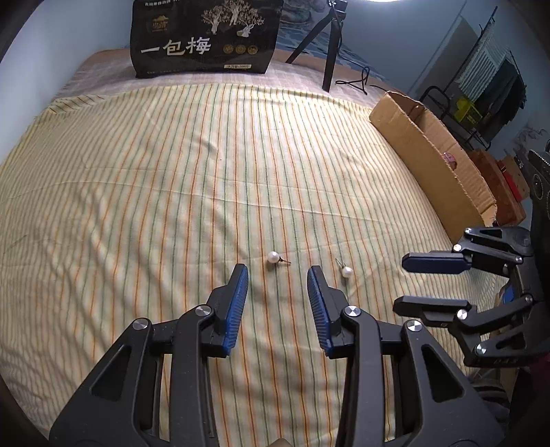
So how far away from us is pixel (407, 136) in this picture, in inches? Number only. 9.9
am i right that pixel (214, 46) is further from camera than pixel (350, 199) Yes.
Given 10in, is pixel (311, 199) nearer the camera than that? Yes.
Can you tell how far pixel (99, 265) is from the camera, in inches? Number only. 4.4
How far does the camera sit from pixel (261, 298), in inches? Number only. 5.5
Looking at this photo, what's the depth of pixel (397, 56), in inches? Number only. 50.5
